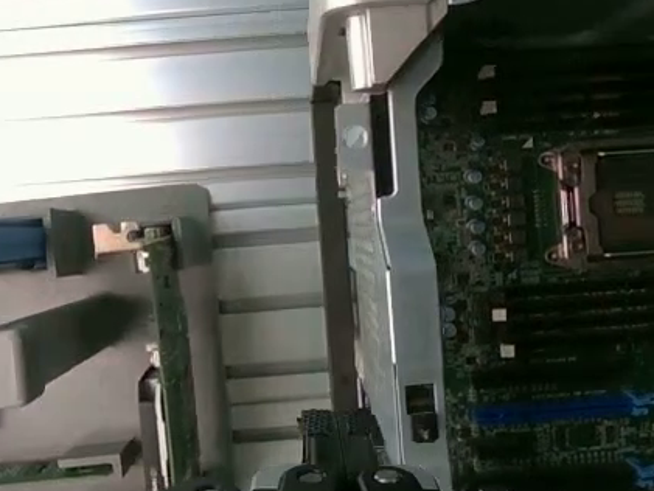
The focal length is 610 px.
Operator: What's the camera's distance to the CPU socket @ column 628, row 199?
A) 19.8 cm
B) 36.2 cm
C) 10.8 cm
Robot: B
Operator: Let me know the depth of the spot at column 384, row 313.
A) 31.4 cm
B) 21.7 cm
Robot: B
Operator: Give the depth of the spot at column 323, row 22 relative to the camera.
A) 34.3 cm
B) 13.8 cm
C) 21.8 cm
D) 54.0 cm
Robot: C
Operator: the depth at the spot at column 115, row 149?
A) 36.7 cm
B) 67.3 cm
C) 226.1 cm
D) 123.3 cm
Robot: A
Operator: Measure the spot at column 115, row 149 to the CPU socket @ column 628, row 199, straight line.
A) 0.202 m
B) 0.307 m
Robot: B
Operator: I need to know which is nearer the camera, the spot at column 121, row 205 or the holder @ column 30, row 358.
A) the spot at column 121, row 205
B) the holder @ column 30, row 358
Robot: B
